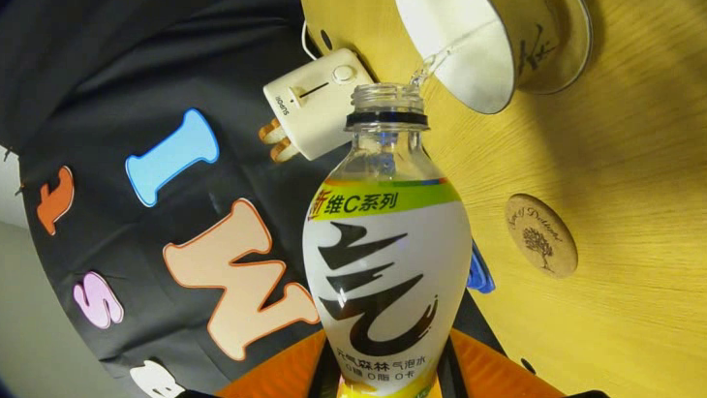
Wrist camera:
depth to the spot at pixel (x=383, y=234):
8.2 cm.
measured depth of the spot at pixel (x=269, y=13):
74.1 cm.
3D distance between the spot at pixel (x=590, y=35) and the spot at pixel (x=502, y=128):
14.4 cm.
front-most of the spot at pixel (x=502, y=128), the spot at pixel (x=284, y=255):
The spot at pixel (x=502, y=128).
